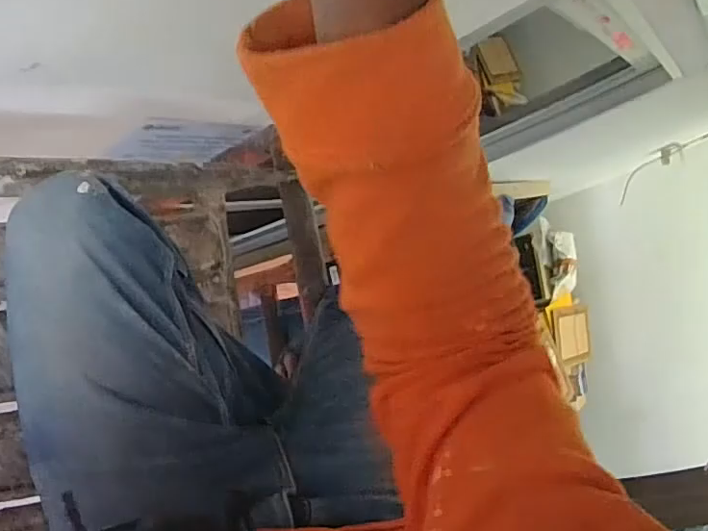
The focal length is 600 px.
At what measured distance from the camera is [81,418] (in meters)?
0.382

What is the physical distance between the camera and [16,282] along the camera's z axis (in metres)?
0.407

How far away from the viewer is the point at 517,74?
391.3cm

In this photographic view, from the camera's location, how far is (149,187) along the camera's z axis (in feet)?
2.093

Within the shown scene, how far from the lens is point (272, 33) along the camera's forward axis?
240 mm

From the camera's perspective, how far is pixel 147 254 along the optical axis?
0.441 m

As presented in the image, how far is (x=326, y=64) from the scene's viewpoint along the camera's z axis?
20.2 cm

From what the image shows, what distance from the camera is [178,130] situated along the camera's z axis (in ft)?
2.717
